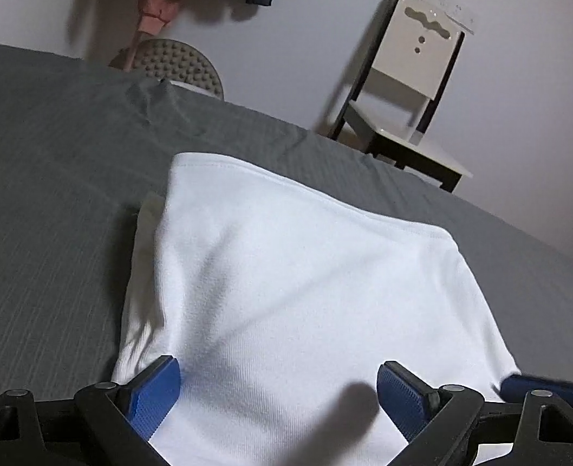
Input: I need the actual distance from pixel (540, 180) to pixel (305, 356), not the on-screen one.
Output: 223.0 centimetres.
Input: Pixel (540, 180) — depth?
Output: 190.1 centimetres.
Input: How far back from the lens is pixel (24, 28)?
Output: 77.5 centimetres.
